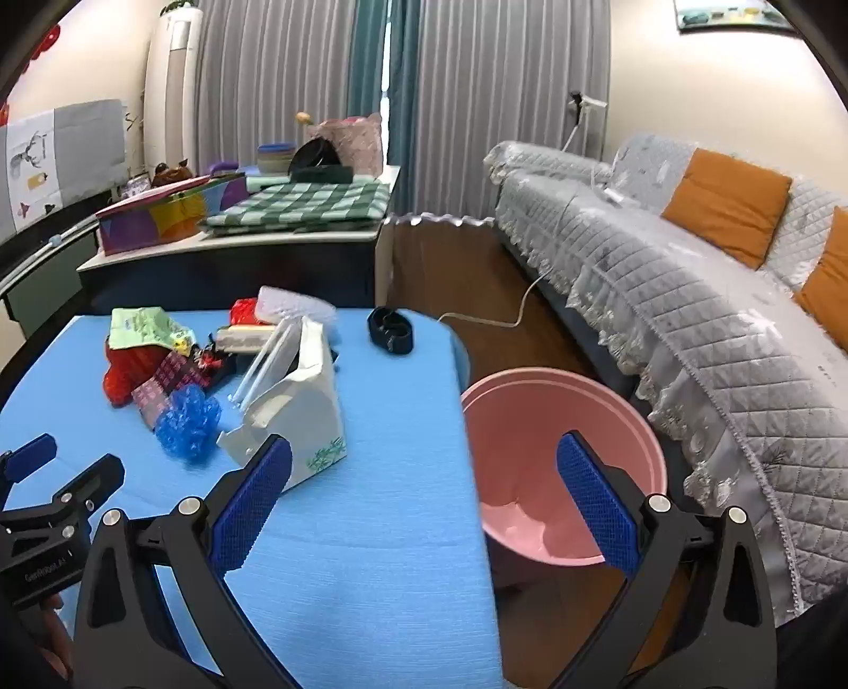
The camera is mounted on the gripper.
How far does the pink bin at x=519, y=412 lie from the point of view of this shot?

That's 0.406 m.

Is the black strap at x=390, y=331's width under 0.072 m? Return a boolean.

true

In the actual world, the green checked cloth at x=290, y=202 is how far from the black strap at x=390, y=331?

Approximately 0.325 m.

